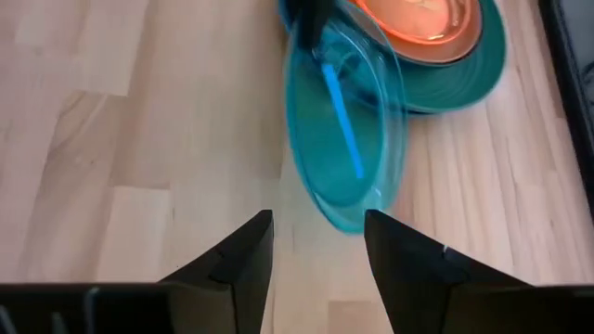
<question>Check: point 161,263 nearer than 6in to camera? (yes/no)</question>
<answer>No.</answer>
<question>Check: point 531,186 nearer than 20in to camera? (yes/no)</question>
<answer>Yes.</answer>
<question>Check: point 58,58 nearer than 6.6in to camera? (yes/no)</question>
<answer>No.</answer>
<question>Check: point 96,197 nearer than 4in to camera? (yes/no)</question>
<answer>No.</answer>
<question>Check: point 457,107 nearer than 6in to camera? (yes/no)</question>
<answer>No.</answer>
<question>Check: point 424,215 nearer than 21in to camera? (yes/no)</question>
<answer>Yes.</answer>
